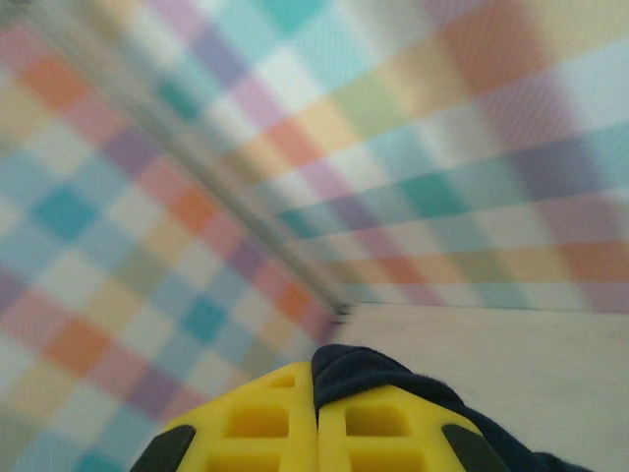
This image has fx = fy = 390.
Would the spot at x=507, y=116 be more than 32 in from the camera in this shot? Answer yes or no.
No.
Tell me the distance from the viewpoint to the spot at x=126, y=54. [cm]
69.7
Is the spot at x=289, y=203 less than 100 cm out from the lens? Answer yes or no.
Yes.
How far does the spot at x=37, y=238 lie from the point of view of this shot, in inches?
26.6
